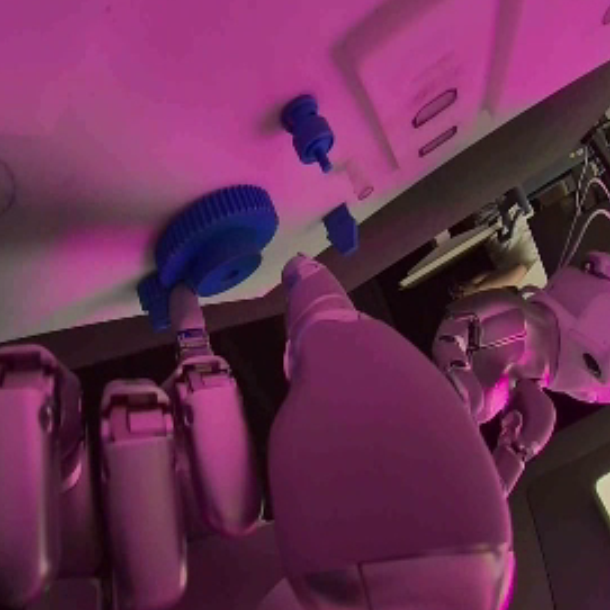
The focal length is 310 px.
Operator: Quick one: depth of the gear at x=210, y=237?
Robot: Roughly 0.121 m.
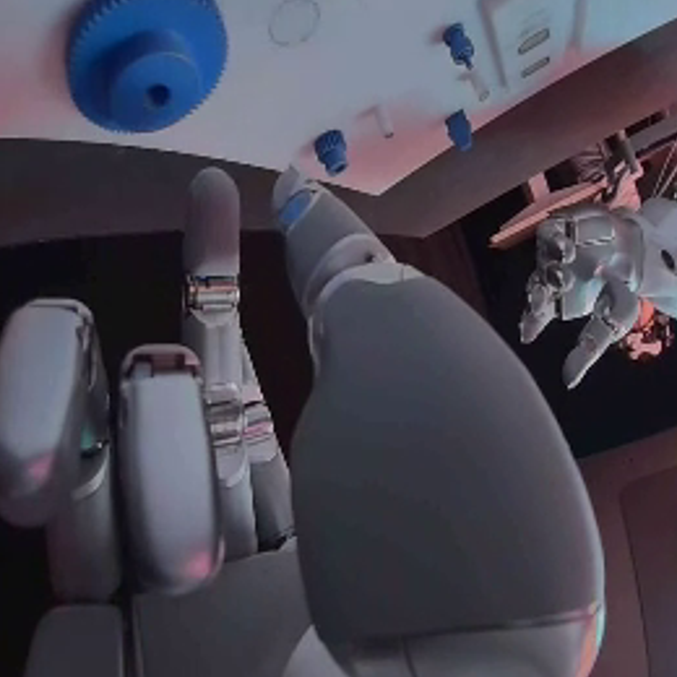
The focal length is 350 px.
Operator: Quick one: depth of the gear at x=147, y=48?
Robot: Roughly 0.088 m.
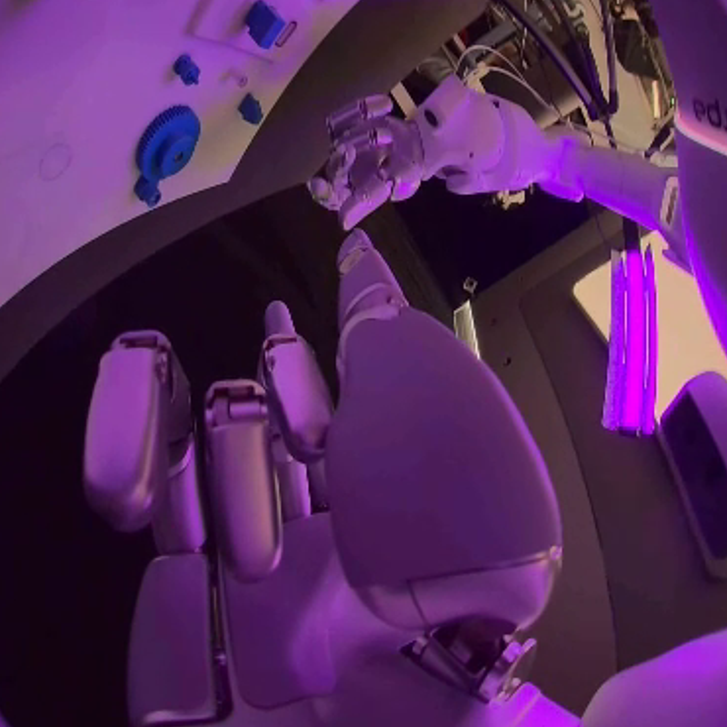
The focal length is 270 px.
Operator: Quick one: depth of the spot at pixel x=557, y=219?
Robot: Roughly 2.292 m.
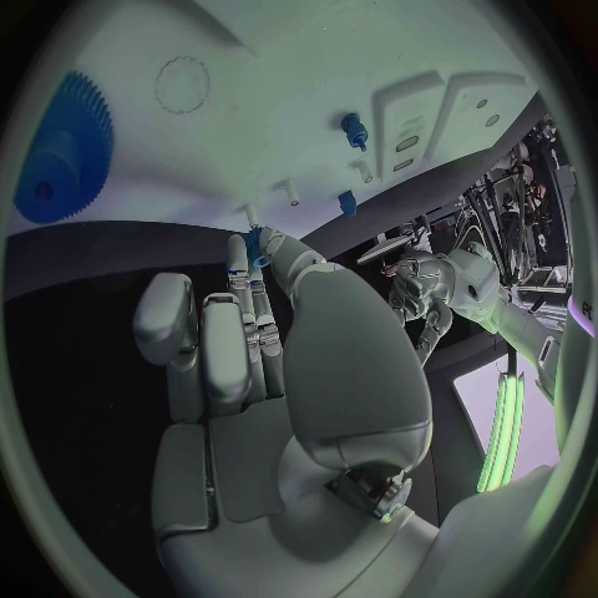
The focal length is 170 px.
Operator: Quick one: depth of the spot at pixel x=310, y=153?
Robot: Roughly 0.113 m.
